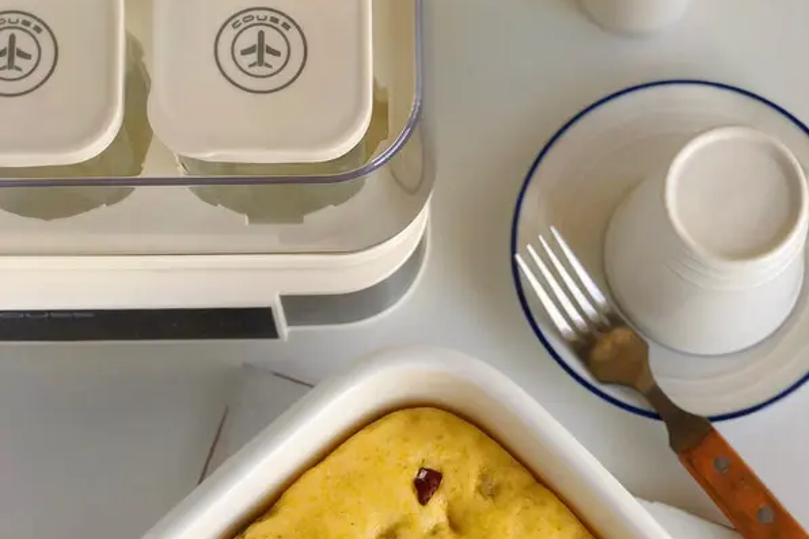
Q1. What is the distance between the camera and the white jar lid @ 261,54 (millimetres)? Roughly is fine. Answer in JSON.
A1. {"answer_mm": 584}

Q2. What's the camera depth reading for the white saucer with blue rim @ 626,162 (millimetres)? Roughly is fine. Answer in JSON.
A2. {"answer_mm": 689}

Q3. which of the surface at 71,375 and the surface at 18,40 does the camera see from farther away
Answer in JSON.
A3. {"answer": "surface at 71,375"}

Q4. What depth would a depth sensor at the camera report for the white ceramic mug @ 721,240 (millimetres)? Roughly is fine. Answer in JSON.
A4. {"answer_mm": 626}

Q5. I want to know how far the surface at 728,536 is from the camera. (Unit: millimetres) Roughly is fine. Answer in JSON.
A5. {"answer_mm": 673}

Q6. what is distance of the surface at 82,364 to the camera
(Unit: millimetres) Roughly is fine. Answer in JSON.
A6. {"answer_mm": 688}

Q7. Distance of the white ceramic mug @ 721,240 relative to the white saucer with blue rim @ 626,162 (millimetres)? Roughly is fine. Answer in JSON.
A7. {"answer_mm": 79}

